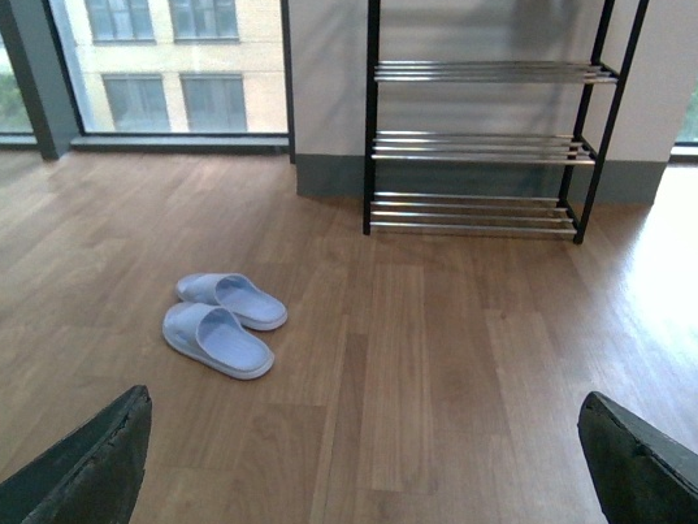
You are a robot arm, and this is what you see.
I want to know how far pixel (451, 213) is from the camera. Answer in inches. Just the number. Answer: 54.5
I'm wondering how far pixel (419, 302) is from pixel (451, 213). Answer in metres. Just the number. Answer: 0.414
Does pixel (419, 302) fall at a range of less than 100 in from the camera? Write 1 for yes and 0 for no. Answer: 1
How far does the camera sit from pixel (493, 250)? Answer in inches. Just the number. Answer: 49.1
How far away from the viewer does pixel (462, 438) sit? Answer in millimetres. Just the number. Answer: 746
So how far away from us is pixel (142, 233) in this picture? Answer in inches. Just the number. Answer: 51.7
